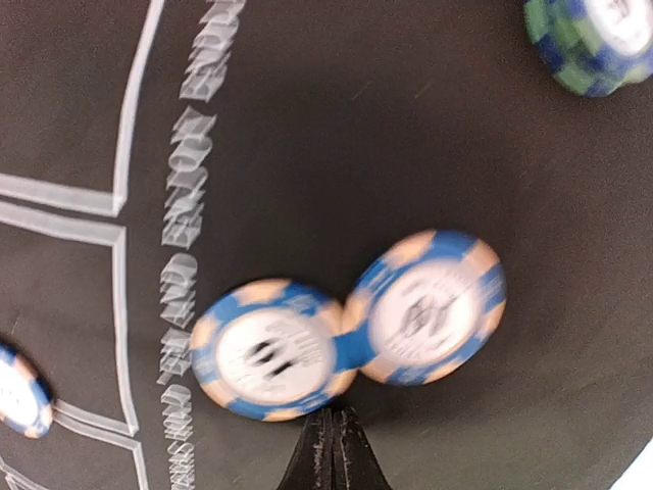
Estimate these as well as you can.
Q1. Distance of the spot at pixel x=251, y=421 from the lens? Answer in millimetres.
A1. 91mm

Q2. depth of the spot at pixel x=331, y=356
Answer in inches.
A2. 3.2in

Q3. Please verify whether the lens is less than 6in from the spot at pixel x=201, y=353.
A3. Yes

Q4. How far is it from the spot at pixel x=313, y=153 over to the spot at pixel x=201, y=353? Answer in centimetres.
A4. 5.5cm

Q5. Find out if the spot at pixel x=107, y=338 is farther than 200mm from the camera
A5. No

